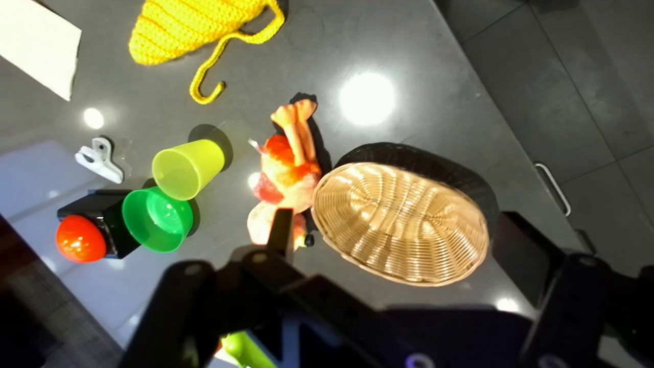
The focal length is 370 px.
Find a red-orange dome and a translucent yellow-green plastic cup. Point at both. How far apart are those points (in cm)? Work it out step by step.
Red-orange dome: pixel (87, 234), depth ≈ 60.3 cm
Translucent yellow-green plastic cup: pixel (186, 168), depth ≈ 54.7 cm
Difference in the image plane ≈ 20.8 cm
Depth difference = 60.3 − 54.7 = 5.6 cm
Straight-line distance = √(difference in the image plane² + depth difference²) = √(20.8² + 5.6²) = 21.5 cm
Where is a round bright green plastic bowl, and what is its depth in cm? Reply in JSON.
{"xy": [153, 227], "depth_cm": 65.9}
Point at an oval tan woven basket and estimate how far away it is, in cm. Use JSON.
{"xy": [398, 224], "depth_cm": 52.7}
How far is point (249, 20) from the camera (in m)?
0.471
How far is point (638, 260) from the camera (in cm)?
140.9
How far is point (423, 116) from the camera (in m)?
0.464
